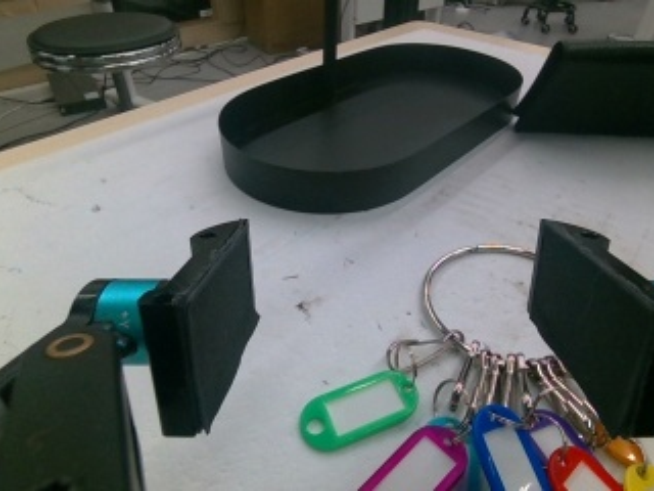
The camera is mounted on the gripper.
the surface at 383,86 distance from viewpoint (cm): 45
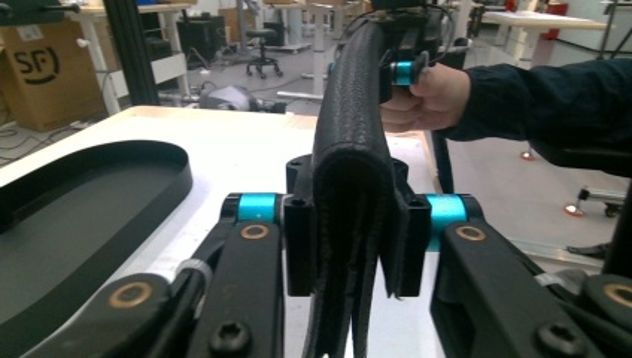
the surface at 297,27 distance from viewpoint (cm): 392
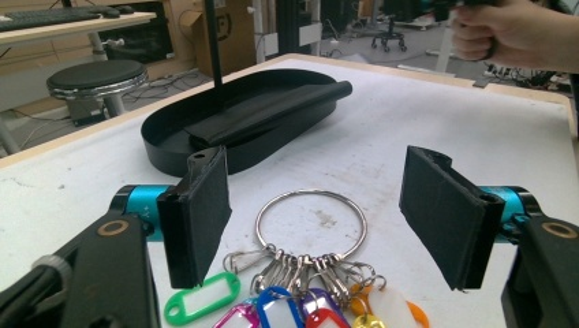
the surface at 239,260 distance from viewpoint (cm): 21
